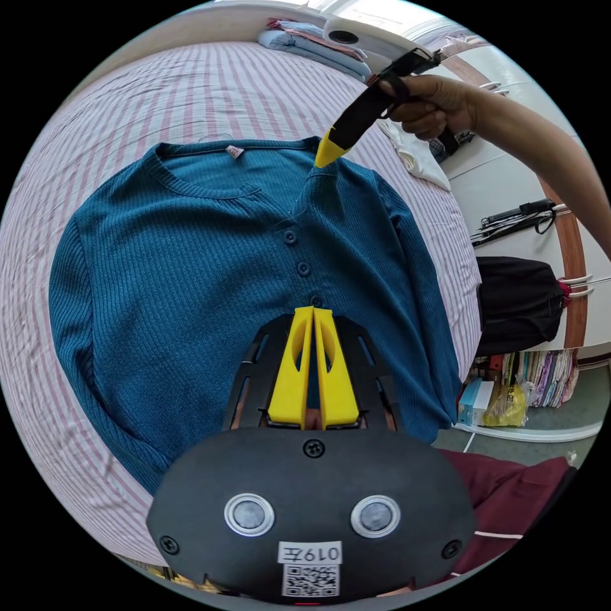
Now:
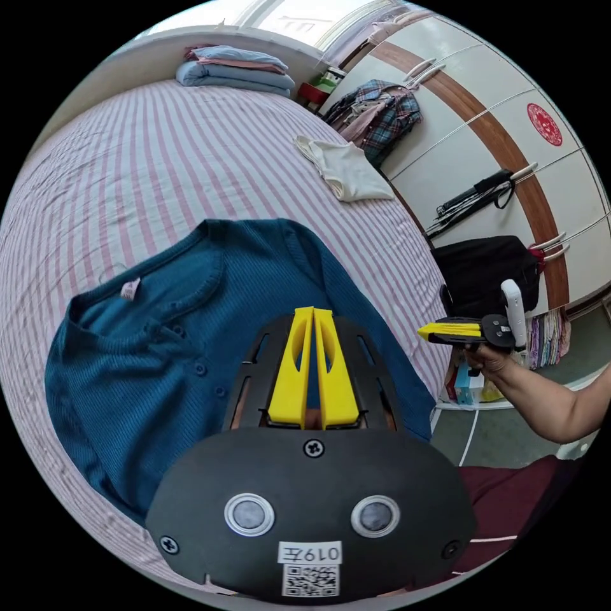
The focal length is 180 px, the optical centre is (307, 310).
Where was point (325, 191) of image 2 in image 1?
[398, 160]
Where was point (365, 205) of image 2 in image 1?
[427, 185]
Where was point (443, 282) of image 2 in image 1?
[480, 281]
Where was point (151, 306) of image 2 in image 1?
[251, 173]
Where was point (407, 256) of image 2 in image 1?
[456, 240]
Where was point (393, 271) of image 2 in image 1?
[446, 245]
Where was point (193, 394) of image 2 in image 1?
[276, 257]
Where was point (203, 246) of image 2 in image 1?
[307, 152]
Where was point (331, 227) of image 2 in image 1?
[404, 187]
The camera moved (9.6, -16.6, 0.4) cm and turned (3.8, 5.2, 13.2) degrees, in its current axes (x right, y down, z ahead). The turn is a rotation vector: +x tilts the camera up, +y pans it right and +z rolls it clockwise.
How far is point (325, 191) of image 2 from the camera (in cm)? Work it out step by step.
In image 1: (398, 160)
Lens distortion: too large to triangulate
Depth by eye ≈ 50.9 cm
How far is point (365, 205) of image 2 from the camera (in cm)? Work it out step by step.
In image 1: (427, 185)
Lens distortion: too large to triangulate
Depth by eye ≈ 59.4 cm
